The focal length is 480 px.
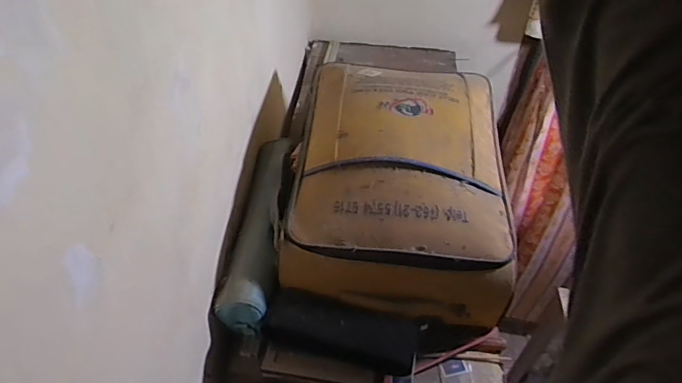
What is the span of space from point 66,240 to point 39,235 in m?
0.04

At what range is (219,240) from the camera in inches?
33.45

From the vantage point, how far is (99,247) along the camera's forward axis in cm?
47.1

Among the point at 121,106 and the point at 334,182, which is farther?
the point at 334,182

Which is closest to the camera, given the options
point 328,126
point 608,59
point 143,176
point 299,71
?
point 608,59

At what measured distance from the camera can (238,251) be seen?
2.953ft

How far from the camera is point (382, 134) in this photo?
36.09 inches

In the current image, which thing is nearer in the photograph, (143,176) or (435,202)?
(143,176)

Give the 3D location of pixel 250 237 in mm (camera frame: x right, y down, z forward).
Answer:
(-168, 86, 901)

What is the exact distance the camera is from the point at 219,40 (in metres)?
0.77

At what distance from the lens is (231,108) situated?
856mm

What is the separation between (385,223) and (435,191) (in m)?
0.12

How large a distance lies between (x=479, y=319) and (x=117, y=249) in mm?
661

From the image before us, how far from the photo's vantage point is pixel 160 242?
61.6 cm

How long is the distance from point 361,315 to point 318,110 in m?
0.42

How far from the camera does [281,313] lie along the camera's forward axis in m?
0.85

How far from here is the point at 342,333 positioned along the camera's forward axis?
827mm

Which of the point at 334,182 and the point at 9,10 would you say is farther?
the point at 334,182

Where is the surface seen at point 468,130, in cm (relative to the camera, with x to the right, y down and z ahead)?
(25.2, -12.2, 95.4)

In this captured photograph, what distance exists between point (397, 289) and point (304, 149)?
1.058 ft

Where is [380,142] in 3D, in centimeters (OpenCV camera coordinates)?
(7.4, -9.3, 91.5)

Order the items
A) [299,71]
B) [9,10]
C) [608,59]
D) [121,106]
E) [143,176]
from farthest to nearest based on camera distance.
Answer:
[299,71] > [143,176] > [121,106] > [9,10] > [608,59]

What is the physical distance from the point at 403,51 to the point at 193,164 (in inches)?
46.37
